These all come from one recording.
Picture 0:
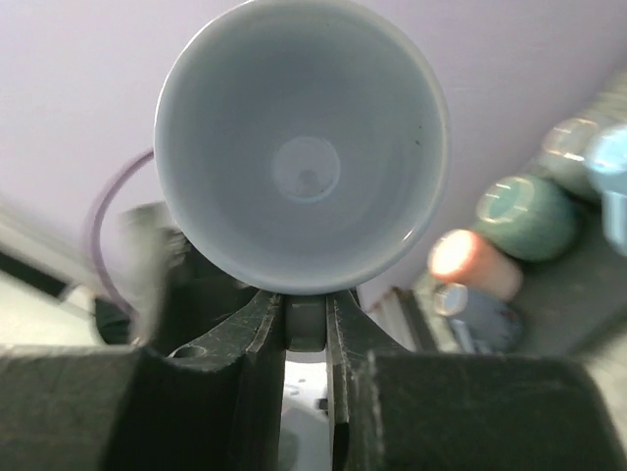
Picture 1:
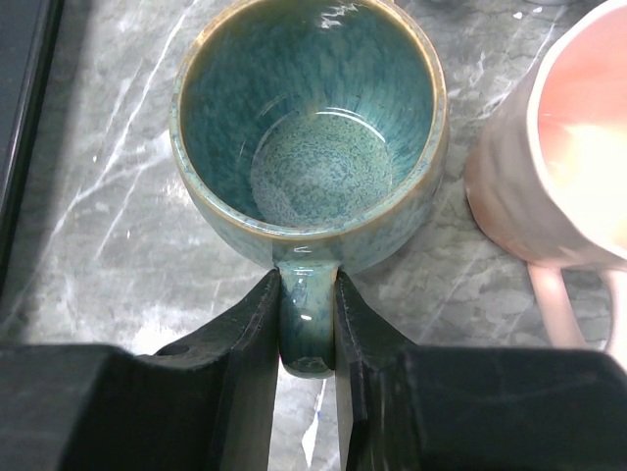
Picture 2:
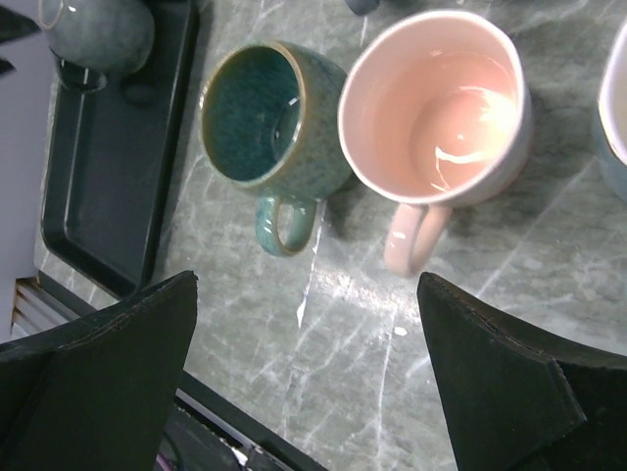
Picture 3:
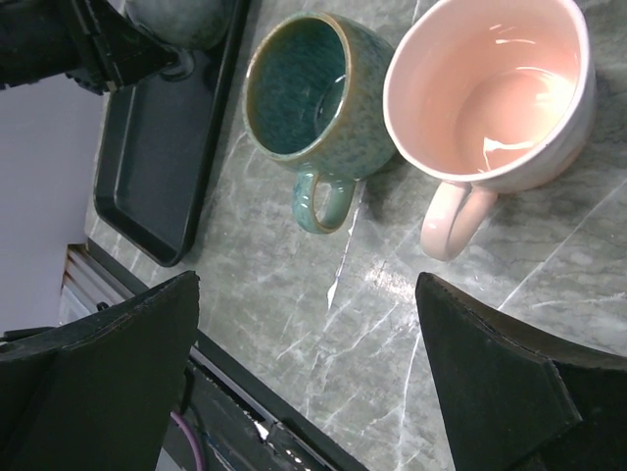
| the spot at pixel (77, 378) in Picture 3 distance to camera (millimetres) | 75 |
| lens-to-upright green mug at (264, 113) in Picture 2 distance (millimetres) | 305 |
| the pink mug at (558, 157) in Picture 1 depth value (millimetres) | 199 |
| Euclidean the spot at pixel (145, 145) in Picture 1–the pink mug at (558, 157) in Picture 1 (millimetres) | 227 |
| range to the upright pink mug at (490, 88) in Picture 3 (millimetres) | 241 |
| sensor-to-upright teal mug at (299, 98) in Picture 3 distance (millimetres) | 302 |
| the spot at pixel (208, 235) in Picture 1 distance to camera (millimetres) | 215 |
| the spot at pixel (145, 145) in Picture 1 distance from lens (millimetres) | 223 |
